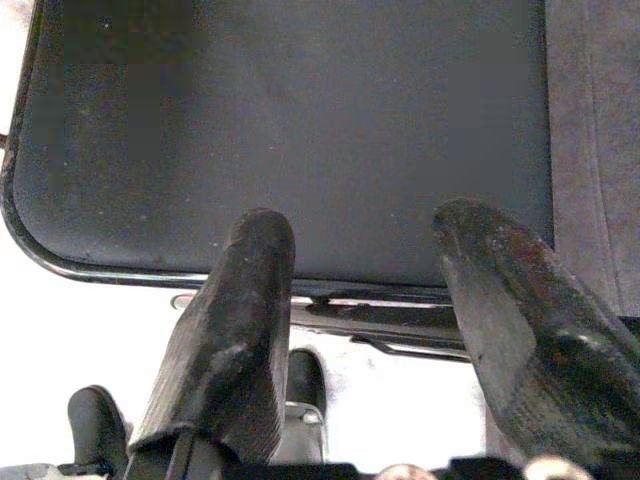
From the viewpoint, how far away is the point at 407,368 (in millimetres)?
657

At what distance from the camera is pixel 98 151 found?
0.285m

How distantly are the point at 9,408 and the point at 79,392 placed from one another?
4.33 inches

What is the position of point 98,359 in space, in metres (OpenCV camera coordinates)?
(-0.354, 0.198, 0.633)

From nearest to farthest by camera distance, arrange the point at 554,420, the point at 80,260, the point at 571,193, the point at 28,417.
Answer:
1. the point at 554,420
2. the point at 80,260
3. the point at 571,193
4. the point at 28,417

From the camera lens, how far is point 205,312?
62mm

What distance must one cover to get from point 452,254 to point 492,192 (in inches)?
8.94

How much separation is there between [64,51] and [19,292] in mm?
517

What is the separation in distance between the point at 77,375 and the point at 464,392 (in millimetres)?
615

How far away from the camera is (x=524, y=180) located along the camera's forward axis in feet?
0.972

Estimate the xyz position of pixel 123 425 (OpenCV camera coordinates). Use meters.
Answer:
(-0.307, 0.294, 0.618)

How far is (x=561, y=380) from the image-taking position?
0.195 ft

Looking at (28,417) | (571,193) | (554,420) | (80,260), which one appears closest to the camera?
(554,420)

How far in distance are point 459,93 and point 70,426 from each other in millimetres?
705

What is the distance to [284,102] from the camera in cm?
29.4

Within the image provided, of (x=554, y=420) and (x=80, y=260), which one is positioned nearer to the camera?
(x=554, y=420)

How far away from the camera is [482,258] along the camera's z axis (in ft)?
0.244

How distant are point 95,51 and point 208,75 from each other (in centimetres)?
8.7

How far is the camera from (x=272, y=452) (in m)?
0.072

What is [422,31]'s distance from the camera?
1.011 feet

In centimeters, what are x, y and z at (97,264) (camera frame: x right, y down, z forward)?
(-15.3, 2.1, 27.2)

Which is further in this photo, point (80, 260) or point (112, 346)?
point (112, 346)
